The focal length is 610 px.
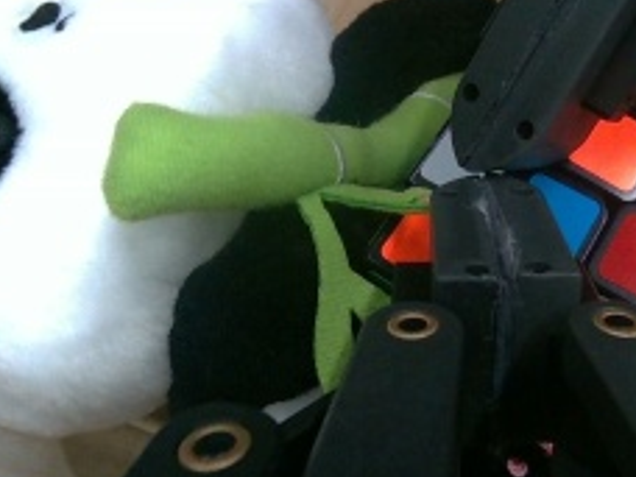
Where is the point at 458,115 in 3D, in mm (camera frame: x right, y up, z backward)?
(23, 20, -98)

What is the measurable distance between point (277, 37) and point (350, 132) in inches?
1.62

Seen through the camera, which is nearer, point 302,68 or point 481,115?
point 481,115

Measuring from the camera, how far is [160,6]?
140mm

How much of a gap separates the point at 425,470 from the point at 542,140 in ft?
0.20

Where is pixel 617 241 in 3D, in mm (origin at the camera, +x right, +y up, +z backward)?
(55, -1, -104)

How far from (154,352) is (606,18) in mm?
106

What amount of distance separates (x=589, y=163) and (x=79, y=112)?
0.331 ft

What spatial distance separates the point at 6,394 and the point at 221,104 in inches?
2.85

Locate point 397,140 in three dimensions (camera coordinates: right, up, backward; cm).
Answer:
(1.7, 2.1, -12.7)

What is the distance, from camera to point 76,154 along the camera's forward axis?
0.13 metres

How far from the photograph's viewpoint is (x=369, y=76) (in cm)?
15.5

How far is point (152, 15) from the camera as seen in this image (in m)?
0.14

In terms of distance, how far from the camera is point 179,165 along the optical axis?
10.0 centimetres

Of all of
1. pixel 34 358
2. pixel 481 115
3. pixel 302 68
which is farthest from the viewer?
pixel 302 68

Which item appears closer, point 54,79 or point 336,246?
point 336,246

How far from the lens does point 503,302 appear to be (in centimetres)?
6.5

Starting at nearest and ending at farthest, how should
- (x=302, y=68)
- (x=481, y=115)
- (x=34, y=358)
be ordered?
(x=481, y=115)
(x=34, y=358)
(x=302, y=68)

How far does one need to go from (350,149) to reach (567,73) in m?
0.04

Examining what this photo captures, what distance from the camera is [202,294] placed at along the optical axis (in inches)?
5.05

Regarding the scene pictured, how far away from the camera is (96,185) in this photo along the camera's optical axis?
0.411ft

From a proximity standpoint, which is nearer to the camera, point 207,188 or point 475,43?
point 207,188

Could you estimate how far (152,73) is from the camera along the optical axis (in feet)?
0.43
